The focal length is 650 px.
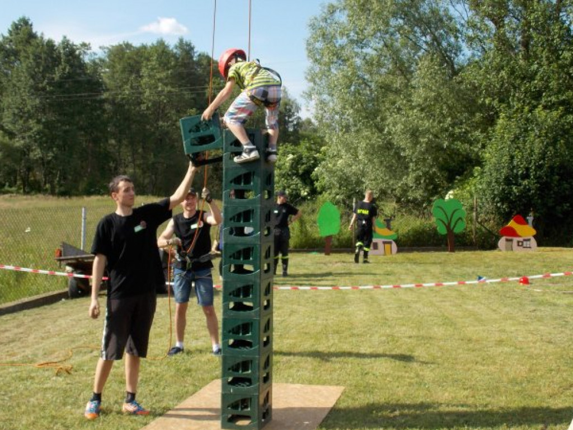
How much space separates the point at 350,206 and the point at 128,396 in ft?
81.2

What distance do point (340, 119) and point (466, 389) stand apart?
24.9 metres

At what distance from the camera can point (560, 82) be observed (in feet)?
83.5

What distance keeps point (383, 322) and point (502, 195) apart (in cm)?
1569

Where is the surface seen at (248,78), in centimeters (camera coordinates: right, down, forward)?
(-30, -107, 508)

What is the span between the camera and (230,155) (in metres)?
5.04

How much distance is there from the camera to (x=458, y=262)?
18156mm

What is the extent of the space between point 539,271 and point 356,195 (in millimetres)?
15146

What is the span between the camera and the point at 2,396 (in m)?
5.88

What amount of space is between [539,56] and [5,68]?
52.8 m

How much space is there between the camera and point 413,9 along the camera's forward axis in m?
28.5

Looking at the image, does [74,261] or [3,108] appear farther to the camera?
[3,108]

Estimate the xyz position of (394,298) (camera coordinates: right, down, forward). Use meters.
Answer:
(1.90, 1.47, 11.44)

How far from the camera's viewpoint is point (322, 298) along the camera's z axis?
11.4m

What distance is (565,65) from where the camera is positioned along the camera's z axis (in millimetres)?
25750

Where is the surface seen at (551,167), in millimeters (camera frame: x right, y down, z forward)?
(9704, -1732, 23750)

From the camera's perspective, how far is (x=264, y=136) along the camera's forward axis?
5.06 metres

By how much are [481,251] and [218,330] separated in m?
15.5

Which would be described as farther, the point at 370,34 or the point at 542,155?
the point at 370,34

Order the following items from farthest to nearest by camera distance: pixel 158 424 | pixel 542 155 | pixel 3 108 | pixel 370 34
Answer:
pixel 3 108 → pixel 370 34 → pixel 542 155 → pixel 158 424

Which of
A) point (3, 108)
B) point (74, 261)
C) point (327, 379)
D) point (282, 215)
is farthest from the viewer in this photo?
point (3, 108)

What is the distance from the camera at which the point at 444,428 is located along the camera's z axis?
5.04 meters

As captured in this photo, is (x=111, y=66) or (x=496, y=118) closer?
(x=496, y=118)
